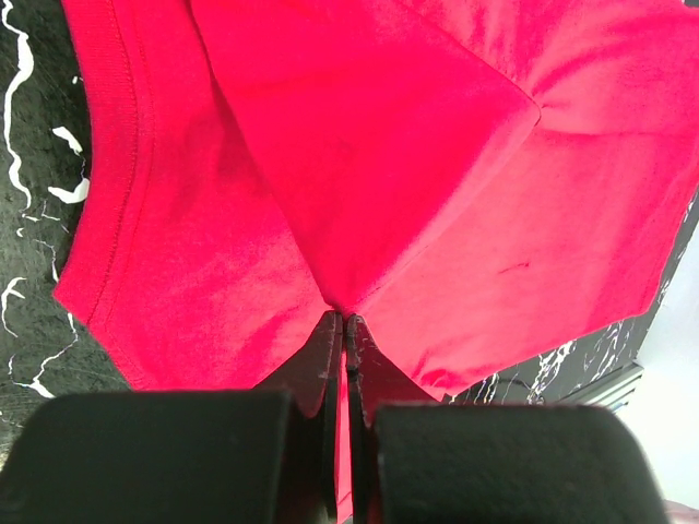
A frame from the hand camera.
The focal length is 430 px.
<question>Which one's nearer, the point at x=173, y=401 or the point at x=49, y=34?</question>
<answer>the point at x=173, y=401</answer>
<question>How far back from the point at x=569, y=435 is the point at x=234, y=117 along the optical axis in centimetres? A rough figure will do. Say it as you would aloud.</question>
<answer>sixteen centimetres</answer>
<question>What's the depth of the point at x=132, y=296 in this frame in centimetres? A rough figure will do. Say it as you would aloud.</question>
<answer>nineteen centimetres</answer>
